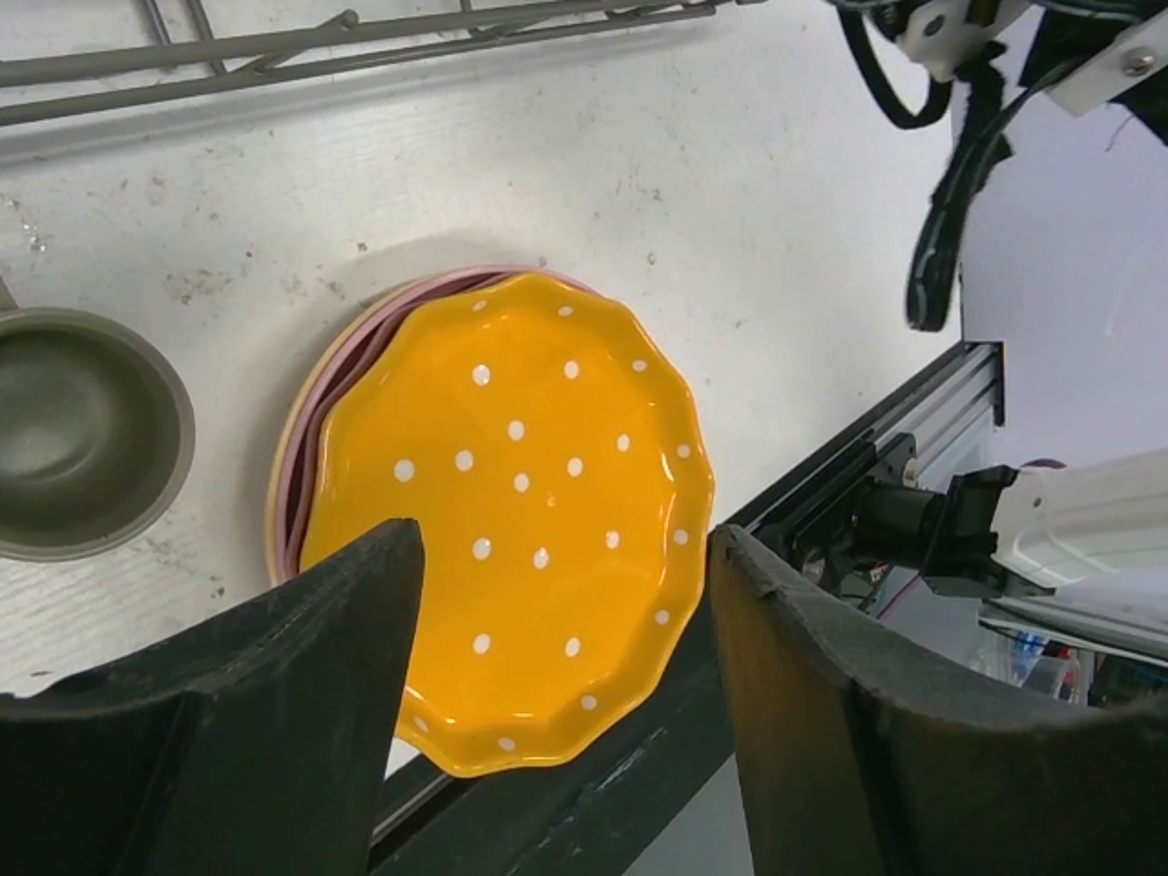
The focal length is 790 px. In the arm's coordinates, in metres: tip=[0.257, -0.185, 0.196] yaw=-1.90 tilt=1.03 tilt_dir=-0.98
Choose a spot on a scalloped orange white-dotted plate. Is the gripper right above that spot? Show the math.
Scalloped orange white-dotted plate: at (513, 429)
Spot straight below the gripper: (209, 443)
Gap right in the image ≈ 0.102 m
Gap up in the image ≈ 0.002 m
Image right, in the arm's axes = (cos(yaw), sin(yaw)) = (cos(-1.90), sin(-1.90)) = (-0.323, -0.946)
Image up, in the arm's axes = (-sin(yaw), cos(yaw)) = (0.946, -0.323)
Move = gap right · image right + gap up · image up = 0.102 · (-0.323, -0.946) + 0.002 · (0.946, -0.323) = (-0.031, -0.097) m
Target = tip + move = (0.257, -0.185) + (-0.031, -0.097) = (0.226, -0.282) m
Distance to move = √((-0.031)² + (-0.097)²) = 0.102 m
Lined up (within 0.02 m)? 0.102 ≥ 0.02, so no
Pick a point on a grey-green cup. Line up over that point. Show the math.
Grey-green cup: at (46, 411)
Spot straight below the gripper: (209, 443)
Gap right in the image ≈ -0.051 m
Gap up in the image ≈ 0.015 m
Image right, in the arm's axes = (cos(yaw), sin(yaw)) = (cos(-1.90), sin(-1.90)) = (-0.323, -0.946)
Image up, in the arm's axes = (-sin(yaw), cos(yaw)) = (0.946, -0.323)
Move = gap right · image right + gap up · image up = -0.051 · (-0.323, -0.946) + 0.015 · (0.946, -0.323) = (0.031, 0.043) m
Target = tip + move = (0.257, -0.185) + (0.031, 0.043) = (0.288, -0.142) m
Distance to move = √(0.031² + 0.043²) = 0.053 m
Lined up already (within 0.02 m)? 0.053 ≥ 0.02, so no
